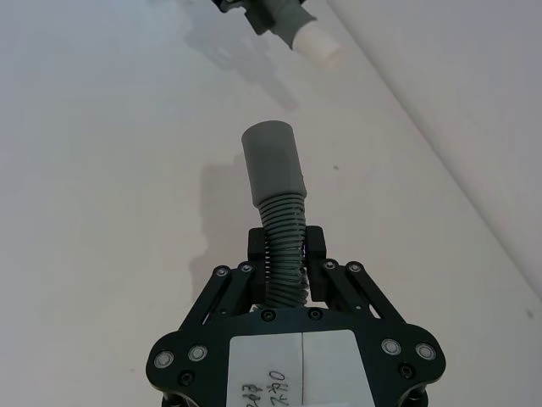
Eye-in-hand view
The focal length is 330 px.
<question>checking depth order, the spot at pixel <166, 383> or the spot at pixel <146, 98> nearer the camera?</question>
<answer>The spot at pixel <166, 383></answer>
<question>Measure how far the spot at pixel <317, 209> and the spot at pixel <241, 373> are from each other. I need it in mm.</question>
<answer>232 mm</answer>
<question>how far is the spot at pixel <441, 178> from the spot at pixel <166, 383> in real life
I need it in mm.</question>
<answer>373 mm</answer>
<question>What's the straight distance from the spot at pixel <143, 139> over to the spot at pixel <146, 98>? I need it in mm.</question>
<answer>44 mm</answer>
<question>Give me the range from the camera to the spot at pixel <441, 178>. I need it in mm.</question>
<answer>381 mm</answer>
